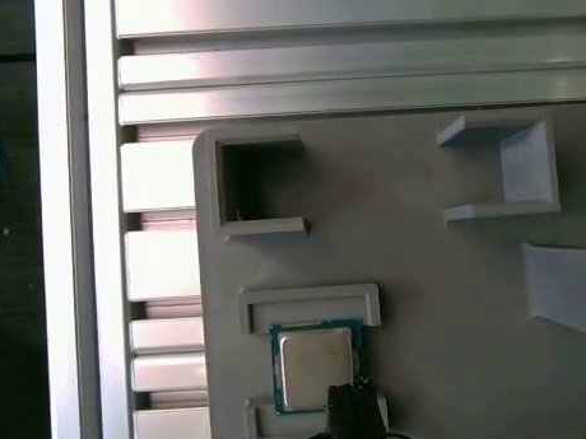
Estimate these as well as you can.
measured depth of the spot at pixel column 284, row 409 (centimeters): 20.6
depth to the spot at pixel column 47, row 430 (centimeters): 108.9
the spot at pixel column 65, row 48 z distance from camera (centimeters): 23.3
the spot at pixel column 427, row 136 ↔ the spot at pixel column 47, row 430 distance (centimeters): 114.7
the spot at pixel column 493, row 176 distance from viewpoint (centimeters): 21.7
